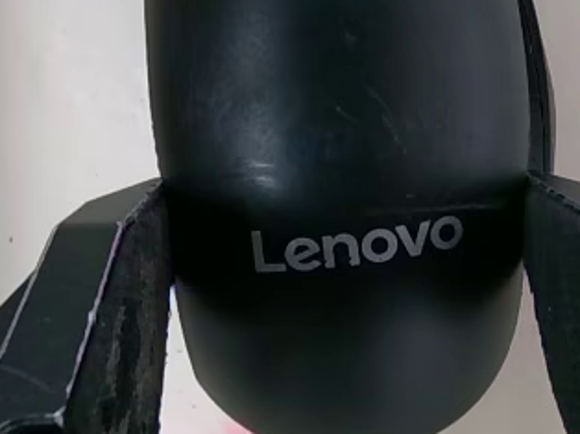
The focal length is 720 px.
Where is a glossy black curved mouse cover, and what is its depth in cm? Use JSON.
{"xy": [337, 41], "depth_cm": 8.8}
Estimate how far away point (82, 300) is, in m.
0.06
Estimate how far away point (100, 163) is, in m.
0.13
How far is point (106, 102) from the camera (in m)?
0.13
